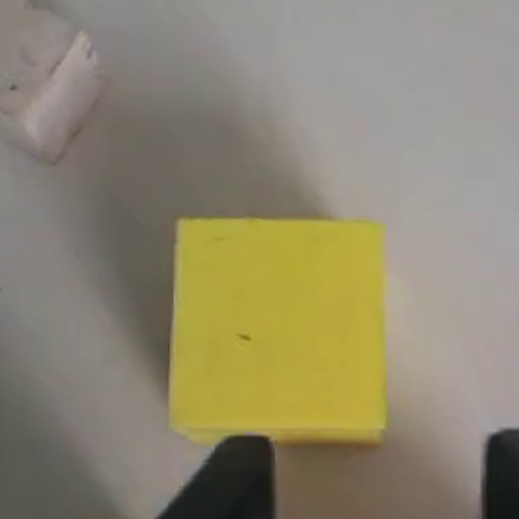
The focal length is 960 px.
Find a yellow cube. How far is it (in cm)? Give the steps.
Pixel: (278, 324)
Edges: (173, 328), (383, 332)
Size in pixels = √((383 - 173)² + (332 - 328)²) = 210 px
Physical size ≈ 5.9 cm
Distance from the camera = focal length · physical size / size in pixels = 960 · 5.9 / 210 = 27.0 cm
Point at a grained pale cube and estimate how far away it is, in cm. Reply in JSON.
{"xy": [8, 51], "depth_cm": 32.4}
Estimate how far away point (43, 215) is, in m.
0.347
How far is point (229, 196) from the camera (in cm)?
35.2
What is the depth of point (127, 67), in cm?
36.7
